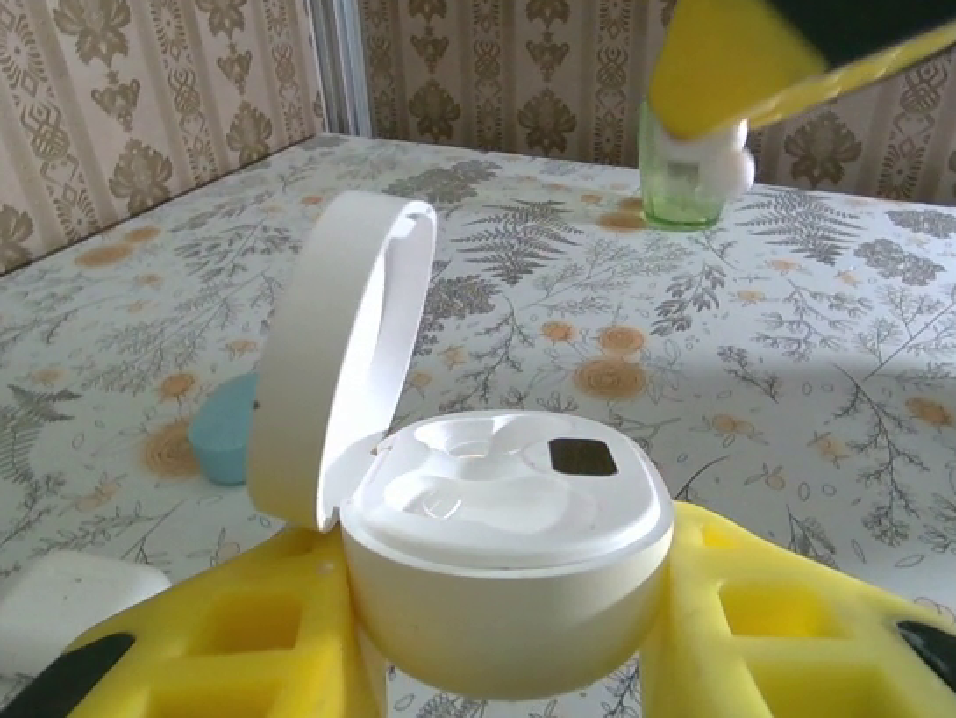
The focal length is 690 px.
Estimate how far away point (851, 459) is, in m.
0.318
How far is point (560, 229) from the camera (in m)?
0.554
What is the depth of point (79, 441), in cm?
34.0
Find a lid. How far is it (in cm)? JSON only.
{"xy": [346, 353], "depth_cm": 6.4}
